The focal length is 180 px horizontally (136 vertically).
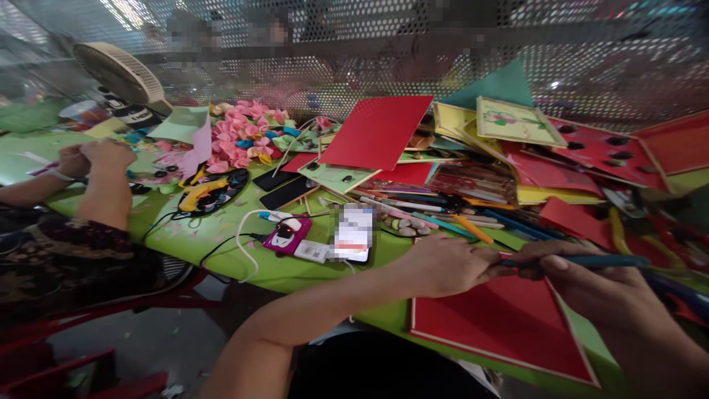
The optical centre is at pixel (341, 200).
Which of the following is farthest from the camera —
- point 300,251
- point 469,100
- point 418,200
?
point 469,100

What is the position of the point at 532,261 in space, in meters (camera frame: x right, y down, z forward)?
(0.203, 0.086, 0.186)

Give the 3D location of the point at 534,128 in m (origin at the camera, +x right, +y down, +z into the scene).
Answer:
(0.372, -0.179, 0.335)

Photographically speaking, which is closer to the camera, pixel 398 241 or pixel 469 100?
pixel 398 241

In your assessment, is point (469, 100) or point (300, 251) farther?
point (469, 100)

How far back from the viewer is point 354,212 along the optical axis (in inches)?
14.74

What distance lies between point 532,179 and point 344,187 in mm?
321

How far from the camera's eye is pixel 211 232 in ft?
1.267

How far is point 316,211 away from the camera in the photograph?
402 millimetres

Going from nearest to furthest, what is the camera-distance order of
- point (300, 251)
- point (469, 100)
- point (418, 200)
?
point (300, 251), point (418, 200), point (469, 100)

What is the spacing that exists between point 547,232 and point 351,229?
358 millimetres

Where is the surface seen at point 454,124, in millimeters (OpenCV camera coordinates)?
(228, -198, 350)

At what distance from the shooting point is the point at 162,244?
0.379 meters

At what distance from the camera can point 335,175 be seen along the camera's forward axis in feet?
1.290

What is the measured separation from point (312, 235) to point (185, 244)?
27.2 centimetres

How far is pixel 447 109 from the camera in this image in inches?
15.10

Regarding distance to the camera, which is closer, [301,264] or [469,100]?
[301,264]

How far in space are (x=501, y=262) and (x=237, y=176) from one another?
23.75 inches

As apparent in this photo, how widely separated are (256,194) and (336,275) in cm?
32.5

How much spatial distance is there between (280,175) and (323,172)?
0.149 m

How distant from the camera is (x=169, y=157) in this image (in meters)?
0.626

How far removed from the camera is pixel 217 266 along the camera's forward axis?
33.7cm

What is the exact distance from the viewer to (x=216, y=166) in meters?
0.526
